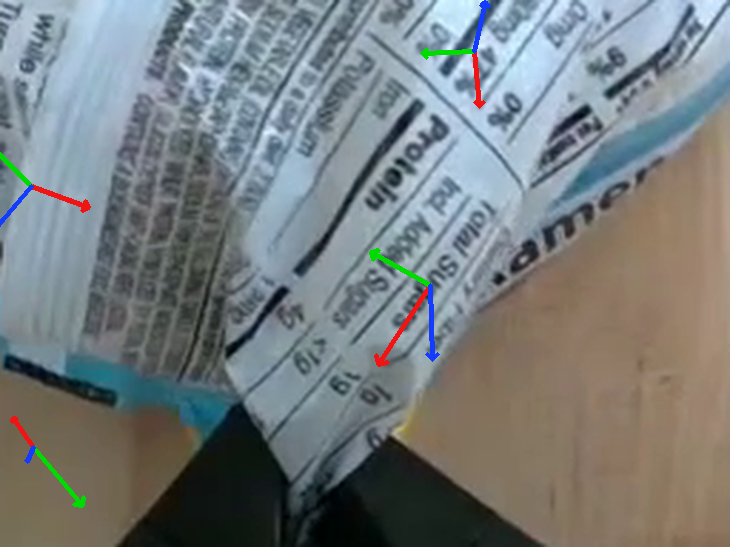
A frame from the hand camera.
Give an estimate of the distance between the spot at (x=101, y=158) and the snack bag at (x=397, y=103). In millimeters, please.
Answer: About 29 mm.
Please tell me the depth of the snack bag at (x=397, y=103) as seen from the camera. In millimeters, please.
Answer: About 86 mm.
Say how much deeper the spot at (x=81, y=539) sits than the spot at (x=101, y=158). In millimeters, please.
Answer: About 35 mm.
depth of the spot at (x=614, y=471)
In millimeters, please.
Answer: About 118 mm.
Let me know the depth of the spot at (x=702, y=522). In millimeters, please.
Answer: About 115 mm.
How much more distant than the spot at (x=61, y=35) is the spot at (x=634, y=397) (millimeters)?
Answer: About 34 mm.
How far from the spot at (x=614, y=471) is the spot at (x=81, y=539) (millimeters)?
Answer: About 70 mm.
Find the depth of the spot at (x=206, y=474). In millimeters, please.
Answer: About 83 mm.
